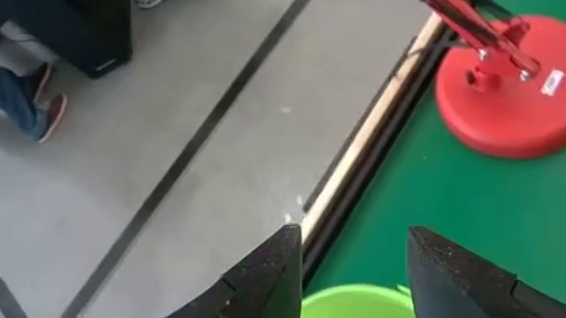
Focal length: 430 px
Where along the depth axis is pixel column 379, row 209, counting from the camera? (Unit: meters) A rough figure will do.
Approximately 0.41 m.
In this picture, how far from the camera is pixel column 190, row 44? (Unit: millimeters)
Approximately 2056 mm.
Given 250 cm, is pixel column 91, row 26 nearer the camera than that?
Yep.
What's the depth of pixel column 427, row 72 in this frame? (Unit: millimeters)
Approximately 436 mm.
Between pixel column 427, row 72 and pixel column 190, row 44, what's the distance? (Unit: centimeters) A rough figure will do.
Approximately 178 cm.
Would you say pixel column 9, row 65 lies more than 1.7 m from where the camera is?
Yep.
